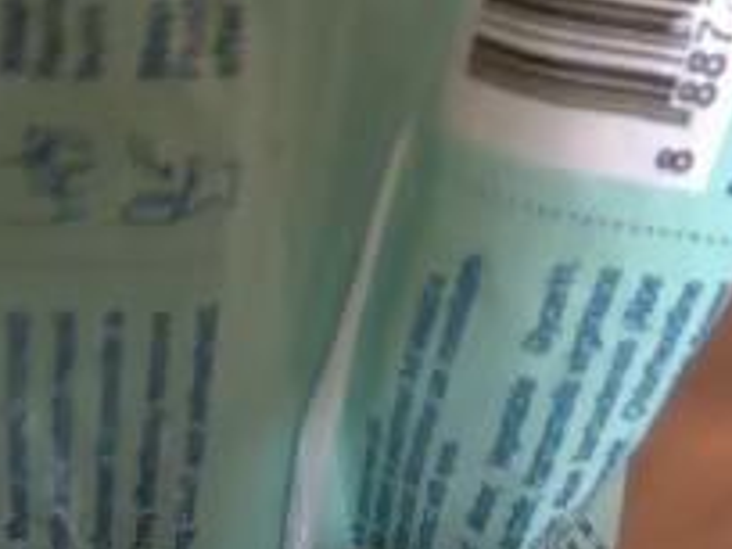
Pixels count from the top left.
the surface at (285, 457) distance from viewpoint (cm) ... 8.9
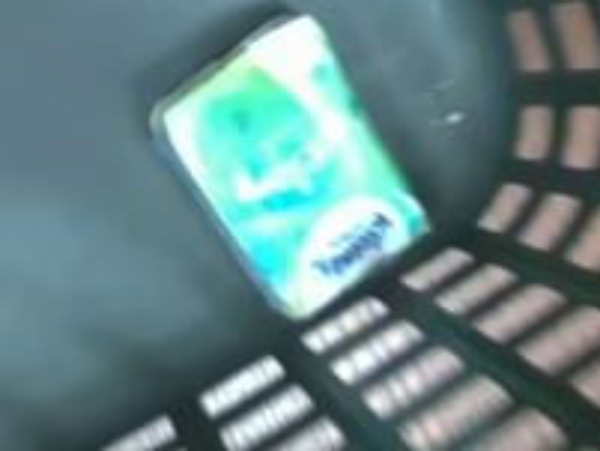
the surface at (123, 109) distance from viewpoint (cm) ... 28.7
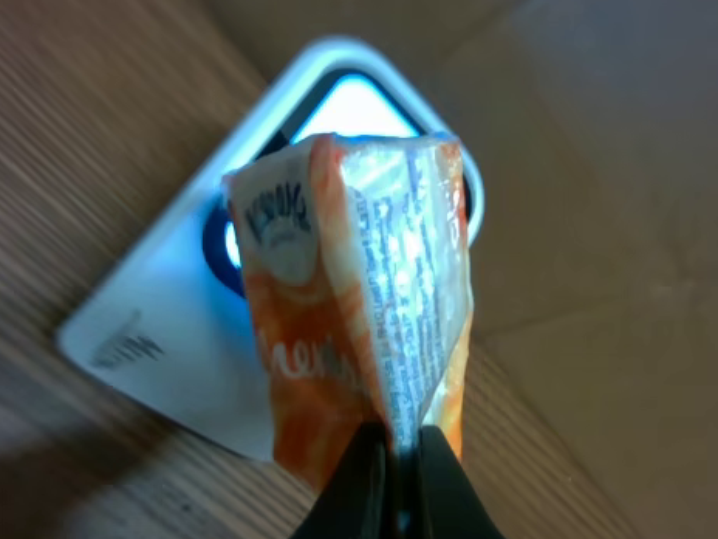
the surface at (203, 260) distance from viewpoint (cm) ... 12.6
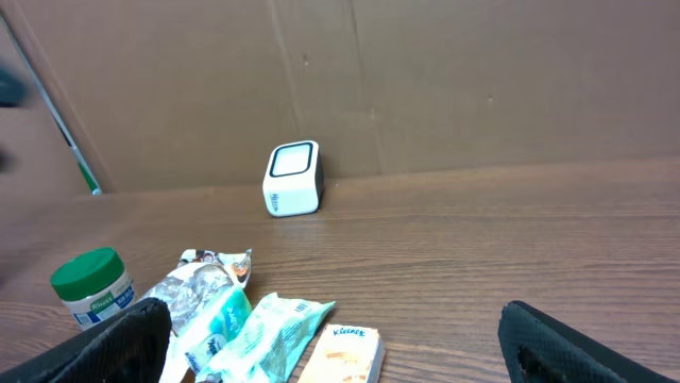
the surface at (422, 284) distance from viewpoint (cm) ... 36.4
